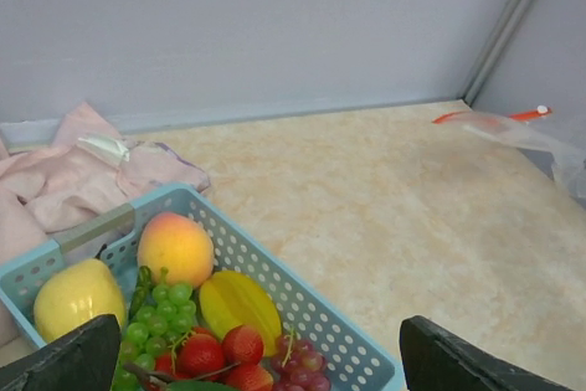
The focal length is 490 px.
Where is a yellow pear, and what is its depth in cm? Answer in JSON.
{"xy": [83, 291], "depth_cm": 40.8}
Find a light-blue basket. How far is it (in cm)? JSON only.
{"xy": [318, 324], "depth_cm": 44.8}
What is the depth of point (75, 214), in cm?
48.7
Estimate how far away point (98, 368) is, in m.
0.133
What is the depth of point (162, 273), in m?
0.454
